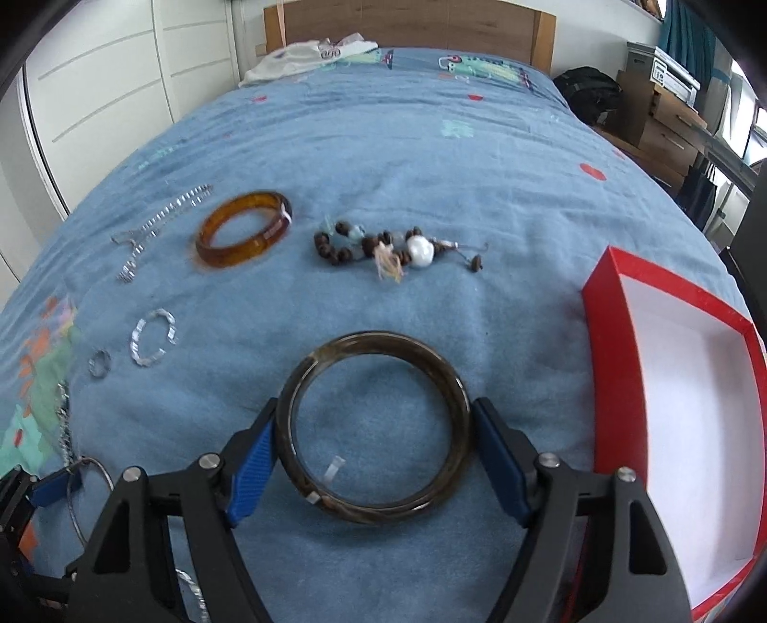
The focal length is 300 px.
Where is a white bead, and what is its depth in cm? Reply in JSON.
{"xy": [422, 249], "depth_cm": 15.3}
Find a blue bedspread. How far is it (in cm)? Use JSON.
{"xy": [470, 150], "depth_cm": 27.5}
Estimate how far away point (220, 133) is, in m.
0.36
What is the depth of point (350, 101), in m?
0.42
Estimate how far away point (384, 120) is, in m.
0.34
